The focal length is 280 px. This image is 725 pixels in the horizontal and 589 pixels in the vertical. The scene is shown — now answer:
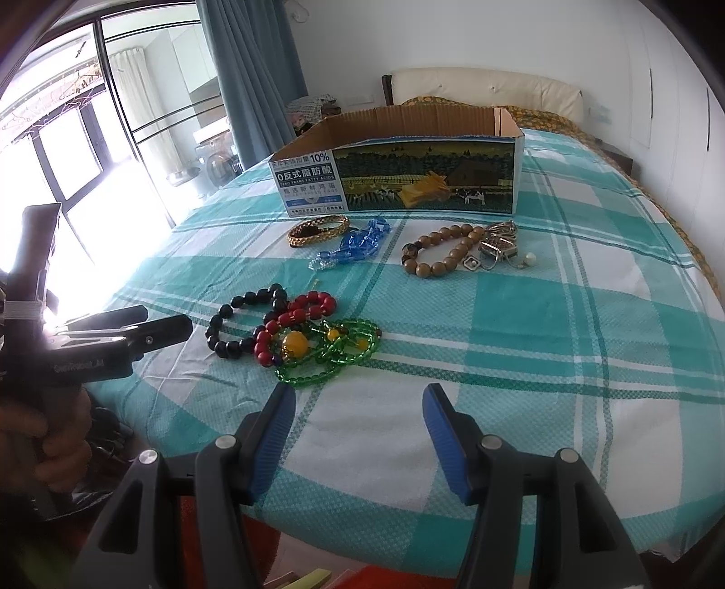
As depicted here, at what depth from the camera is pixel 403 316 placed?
185 mm

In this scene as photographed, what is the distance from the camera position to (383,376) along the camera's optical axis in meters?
0.157

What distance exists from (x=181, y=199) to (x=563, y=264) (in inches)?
128.90

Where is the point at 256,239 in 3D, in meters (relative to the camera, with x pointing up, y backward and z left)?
(0.088, -0.311, 0.121)

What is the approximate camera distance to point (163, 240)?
0.425m

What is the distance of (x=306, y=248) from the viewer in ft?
0.887

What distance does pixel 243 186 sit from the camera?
50.3 centimetres

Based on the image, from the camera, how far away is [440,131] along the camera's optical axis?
34.9cm

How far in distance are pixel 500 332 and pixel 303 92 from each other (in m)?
2.921

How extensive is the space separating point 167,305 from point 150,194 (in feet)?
5.193

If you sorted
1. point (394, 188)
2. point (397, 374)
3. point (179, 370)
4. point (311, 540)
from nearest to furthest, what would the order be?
point (311, 540) < point (397, 374) < point (179, 370) < point (394, 188)

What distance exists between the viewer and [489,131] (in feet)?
1.051

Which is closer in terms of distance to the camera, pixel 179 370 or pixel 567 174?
pixel 179 370

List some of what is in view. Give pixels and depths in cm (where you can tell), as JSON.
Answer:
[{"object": "black bead bracelet", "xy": [218, 323]}, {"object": "tan wooden bracelet", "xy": [447, 254]}, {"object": "red bead bracelet", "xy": [313, 302]}, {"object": "open cardboard box", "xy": [408, 177], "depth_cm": 25.0}, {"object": "gold bangle", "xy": [320, 230]}]

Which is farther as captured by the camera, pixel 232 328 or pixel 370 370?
pixel 232 328

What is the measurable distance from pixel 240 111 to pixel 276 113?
0.278m

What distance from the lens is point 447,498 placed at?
0.103 metres

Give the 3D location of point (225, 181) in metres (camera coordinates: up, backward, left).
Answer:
(1.230, -2.167, 1.221)
